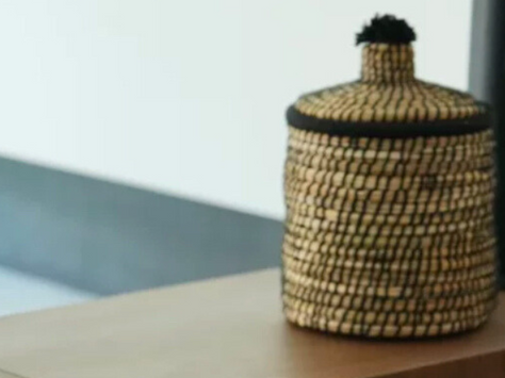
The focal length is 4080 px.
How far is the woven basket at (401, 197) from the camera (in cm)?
344.4
